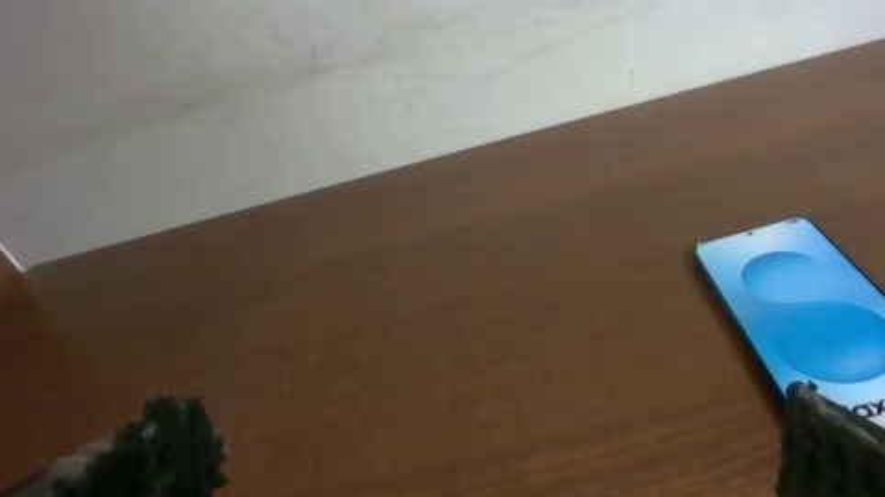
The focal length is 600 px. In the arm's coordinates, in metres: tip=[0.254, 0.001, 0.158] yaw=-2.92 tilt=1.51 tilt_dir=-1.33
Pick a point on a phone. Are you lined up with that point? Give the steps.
Phone: at (836, 340)
Spot straight below the gripper: below the picture
Offset right in the picture ~ 0.129 m
Offset up in the picture ~ 0.157 m
Picture right, in the arm's axes = (cos(yaw), sin(yaw)) = (cos(-2.92), sin(-2.92)) = (-0.976, -0.220)
Picture up, in the arm's axes = (-sin(yaw), cos(yaw)) = (0.220, -0.976)
Move = offset right * picture right + offset up * picture up = 0.129 * (-0.976, -0.220) + 0.157 * (0.220, -0.976) = (-0.091, -0.182) m
Target = tip + move = (0.254, 0.001) + (-0.091, -0.182) = (0.163, -0.181) m
Distance to move = sqrt((-0.091)**2 + (-0.182)**2) = 0.203 m
Lined up (within 0.02 m)? 0.203 >= 0.02, so no
